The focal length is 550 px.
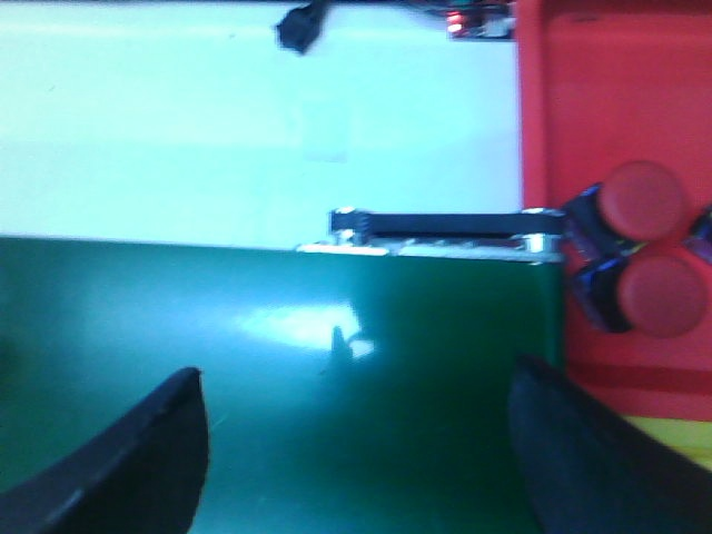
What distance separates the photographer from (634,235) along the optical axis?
0.25m

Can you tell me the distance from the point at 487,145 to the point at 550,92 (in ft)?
0.16

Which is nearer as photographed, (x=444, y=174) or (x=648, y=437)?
(x=648, y=437)

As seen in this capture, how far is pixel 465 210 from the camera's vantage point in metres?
0.33

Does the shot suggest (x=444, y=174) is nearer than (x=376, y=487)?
No

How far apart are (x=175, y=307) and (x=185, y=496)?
0.18 m

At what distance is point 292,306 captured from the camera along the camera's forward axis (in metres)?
0.26

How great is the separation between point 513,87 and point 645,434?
0.977 ft

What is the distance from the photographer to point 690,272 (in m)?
0.24

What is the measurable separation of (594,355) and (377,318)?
14.1 cm

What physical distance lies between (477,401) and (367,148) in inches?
6.66

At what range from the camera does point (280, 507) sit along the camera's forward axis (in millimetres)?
253

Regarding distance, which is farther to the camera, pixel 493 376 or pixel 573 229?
pixel 573 229

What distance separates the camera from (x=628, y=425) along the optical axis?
8.3 cm

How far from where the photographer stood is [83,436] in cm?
26.2

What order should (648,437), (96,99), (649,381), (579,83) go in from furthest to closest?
(96,99)
(579,83)
(649,381)
(648,437)

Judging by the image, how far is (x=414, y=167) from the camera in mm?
340

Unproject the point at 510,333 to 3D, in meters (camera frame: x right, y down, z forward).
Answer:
(0.073, 0.037, 0.255)

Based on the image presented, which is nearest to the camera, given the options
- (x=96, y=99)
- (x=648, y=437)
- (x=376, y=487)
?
(x=648, y=437)

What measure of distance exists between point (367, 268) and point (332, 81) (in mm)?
149

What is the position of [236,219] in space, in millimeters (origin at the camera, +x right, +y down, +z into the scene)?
(-73, -22, 343)

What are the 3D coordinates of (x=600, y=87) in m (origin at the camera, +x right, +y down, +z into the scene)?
(0.151, -0.102, 0.336)

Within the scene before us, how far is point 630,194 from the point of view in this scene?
25.2 cm
